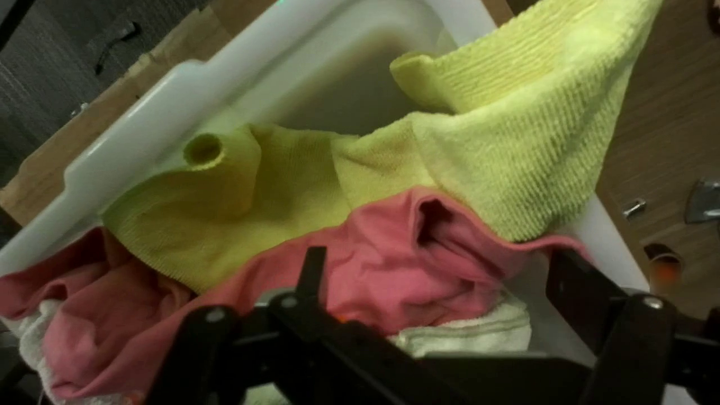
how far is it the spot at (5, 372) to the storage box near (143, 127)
2161 mm
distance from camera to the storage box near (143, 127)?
161 mm
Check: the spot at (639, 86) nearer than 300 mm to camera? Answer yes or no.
No
